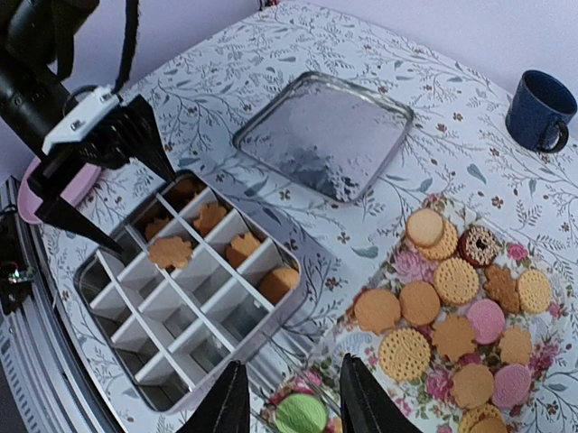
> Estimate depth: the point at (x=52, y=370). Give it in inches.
Around 10.5 in.
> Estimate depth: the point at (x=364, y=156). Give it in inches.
Around 13.9 in.
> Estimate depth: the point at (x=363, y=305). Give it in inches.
Around 10.2 in.
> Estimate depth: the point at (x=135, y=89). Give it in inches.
Around 20.0 in.
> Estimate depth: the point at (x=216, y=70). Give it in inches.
Around 19.4 in.
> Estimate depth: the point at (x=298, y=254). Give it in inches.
Around 12.2 in.
